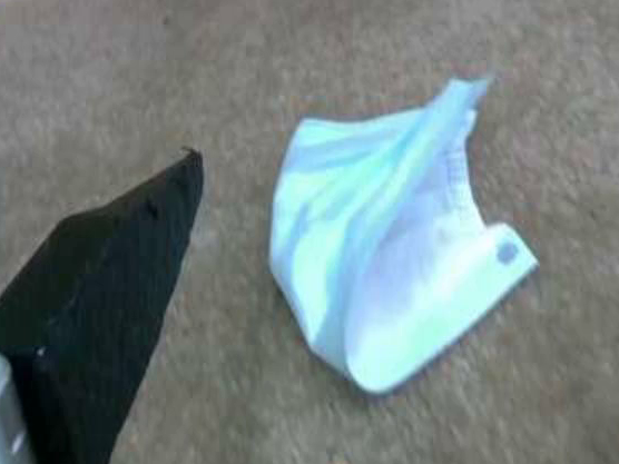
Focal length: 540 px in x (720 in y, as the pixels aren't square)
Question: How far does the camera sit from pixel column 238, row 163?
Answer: 28.4 centimeters.

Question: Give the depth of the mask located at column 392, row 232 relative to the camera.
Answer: 20.6 centimeters.

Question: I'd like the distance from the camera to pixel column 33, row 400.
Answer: 8.0 centimeters.

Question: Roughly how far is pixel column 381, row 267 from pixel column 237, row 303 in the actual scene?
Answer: 6.1 centimeters.

